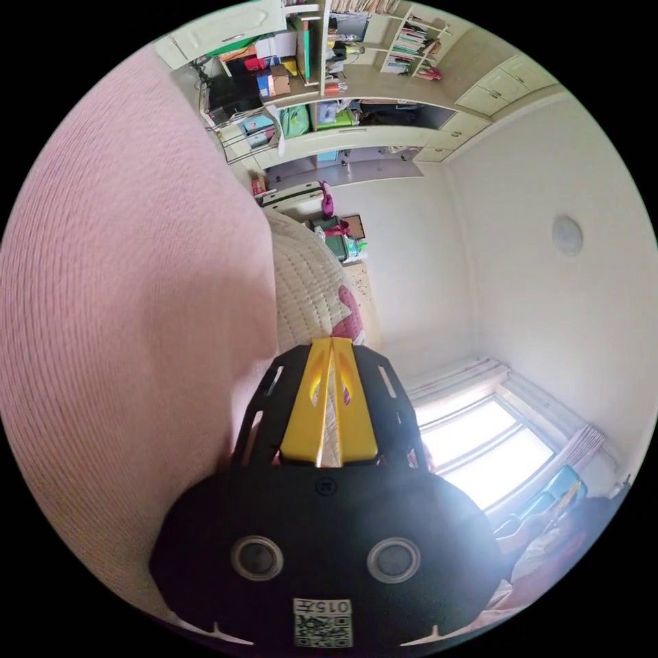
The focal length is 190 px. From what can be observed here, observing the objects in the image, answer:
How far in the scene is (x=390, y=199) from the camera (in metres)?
2.720

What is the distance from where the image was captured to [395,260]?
307.3cm

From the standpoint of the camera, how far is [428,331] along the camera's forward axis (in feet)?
11.276

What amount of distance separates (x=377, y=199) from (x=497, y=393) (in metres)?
4.049

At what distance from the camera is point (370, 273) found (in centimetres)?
312.7

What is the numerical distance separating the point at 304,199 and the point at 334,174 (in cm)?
98.0

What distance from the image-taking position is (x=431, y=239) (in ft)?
9.686

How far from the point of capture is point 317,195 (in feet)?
7.143

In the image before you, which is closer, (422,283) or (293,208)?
(293,208)

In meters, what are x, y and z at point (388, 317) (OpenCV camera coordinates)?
(0.983, -0.331, 3.359)

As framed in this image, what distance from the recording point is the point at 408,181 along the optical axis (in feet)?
8.473

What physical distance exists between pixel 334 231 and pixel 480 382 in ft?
11.143

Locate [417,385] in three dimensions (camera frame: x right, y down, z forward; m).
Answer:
(1.564, 0.915, 3.303)

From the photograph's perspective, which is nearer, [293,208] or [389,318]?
[293,208]

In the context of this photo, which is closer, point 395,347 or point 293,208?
point 293,208

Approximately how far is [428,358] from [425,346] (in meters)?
0.283

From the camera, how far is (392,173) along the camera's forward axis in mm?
2509

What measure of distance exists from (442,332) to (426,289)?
3.042 feet

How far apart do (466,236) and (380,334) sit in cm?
260.1

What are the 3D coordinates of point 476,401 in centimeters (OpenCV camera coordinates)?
(256.2, 116.4, 275.6)

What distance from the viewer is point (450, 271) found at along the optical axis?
312.3 centimetres
